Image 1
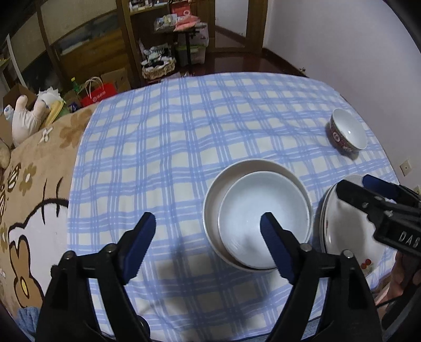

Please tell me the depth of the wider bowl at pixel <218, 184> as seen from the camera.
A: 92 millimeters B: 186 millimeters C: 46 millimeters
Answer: B
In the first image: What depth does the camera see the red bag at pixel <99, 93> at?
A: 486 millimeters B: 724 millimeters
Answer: B
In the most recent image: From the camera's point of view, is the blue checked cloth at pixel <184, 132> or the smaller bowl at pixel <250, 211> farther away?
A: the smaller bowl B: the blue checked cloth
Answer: B
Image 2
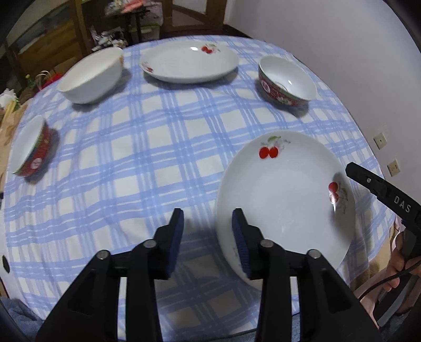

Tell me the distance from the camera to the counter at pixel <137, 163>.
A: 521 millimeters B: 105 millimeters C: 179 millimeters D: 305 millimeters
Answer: C
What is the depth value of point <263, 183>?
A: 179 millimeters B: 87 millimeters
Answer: A
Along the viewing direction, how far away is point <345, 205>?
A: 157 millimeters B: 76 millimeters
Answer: A
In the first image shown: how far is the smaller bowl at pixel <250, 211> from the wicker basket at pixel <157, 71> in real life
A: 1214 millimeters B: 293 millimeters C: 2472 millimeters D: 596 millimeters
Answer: A
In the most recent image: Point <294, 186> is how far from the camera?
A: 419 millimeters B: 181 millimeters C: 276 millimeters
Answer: B
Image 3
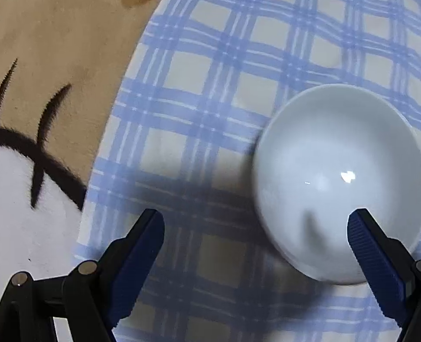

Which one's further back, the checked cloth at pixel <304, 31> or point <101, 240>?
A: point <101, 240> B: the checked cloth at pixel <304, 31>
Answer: B
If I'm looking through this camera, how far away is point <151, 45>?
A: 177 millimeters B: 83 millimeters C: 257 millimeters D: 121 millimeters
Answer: A
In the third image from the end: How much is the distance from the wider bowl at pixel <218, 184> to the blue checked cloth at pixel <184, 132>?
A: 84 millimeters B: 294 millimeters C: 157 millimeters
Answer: C
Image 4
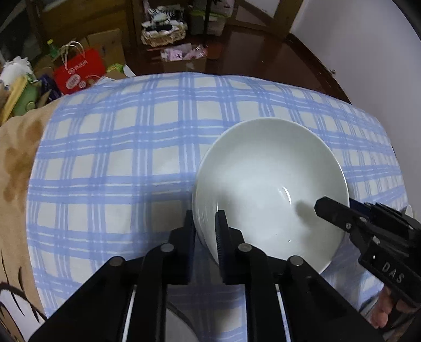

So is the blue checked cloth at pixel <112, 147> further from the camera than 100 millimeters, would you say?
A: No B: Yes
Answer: B
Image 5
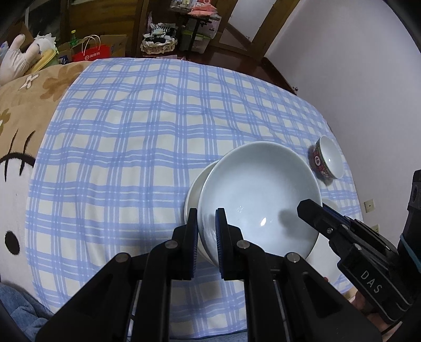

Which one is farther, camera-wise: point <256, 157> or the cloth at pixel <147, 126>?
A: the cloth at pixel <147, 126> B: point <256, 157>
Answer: A
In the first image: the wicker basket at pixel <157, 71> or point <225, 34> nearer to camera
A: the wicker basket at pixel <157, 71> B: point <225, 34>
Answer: A
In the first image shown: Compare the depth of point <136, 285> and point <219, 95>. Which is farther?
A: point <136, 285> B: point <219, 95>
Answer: B
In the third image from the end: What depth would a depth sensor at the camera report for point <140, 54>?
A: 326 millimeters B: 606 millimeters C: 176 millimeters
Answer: C
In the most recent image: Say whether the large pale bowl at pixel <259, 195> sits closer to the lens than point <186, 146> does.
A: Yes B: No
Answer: A
